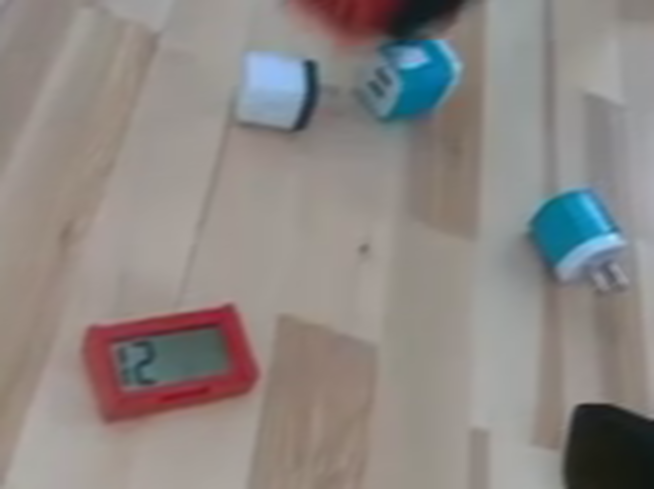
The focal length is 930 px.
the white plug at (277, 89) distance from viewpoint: 17.4 inches.
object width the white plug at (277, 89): 1.5 inches.
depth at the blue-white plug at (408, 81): 18.3 inches.
